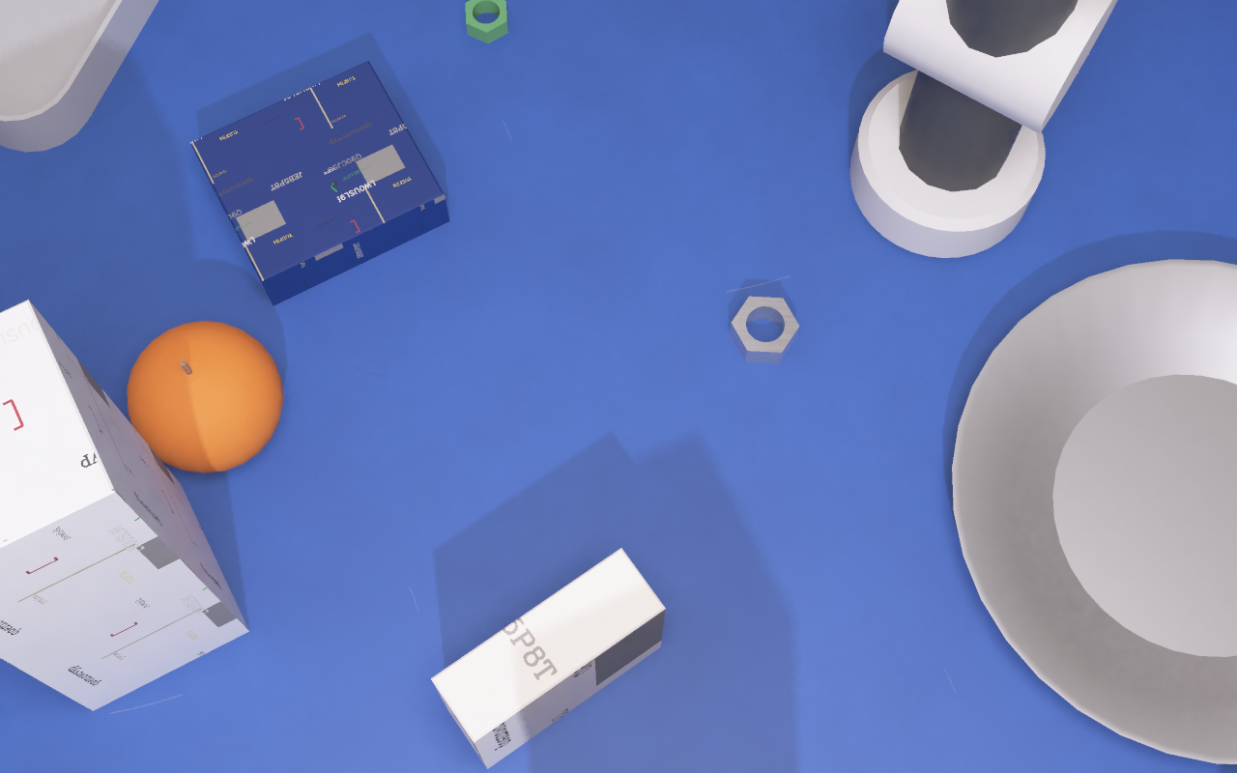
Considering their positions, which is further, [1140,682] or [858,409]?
[858,409]

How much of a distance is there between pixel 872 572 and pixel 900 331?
0.362ft

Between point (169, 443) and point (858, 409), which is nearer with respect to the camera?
point (169, 443)

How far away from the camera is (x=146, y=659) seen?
656 millimetres

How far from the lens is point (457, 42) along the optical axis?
0.790 m

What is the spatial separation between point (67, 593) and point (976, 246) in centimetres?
40.9

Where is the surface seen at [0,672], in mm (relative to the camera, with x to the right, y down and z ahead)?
(-253, 117, 686)

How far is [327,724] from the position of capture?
678mm

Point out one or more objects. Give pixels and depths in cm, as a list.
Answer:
- nut (768, 312): 73.4 cm

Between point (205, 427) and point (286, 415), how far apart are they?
6.0cm

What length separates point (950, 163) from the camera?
70.3cm

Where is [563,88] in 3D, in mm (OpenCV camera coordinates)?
(-25, -139, 781)

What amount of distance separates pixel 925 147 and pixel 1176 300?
132 mm

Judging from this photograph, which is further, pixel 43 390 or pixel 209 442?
pixel 209 442

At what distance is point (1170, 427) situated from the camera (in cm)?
72.0

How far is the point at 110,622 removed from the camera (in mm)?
601

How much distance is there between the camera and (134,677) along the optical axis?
669 millimetres

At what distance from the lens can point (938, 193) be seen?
0.724 metres
